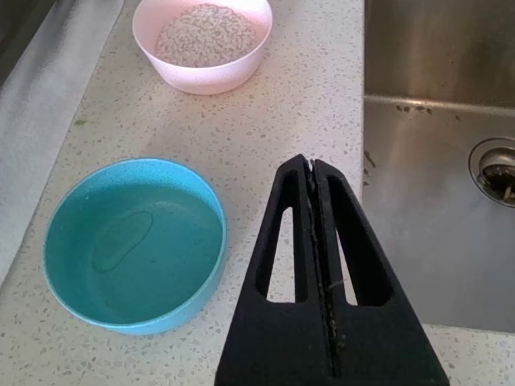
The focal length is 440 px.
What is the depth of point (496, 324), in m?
0.40
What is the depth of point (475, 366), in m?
0.29
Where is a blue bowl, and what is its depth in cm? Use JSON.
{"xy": [133, 252], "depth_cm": 32.4}
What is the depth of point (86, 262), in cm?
31.2
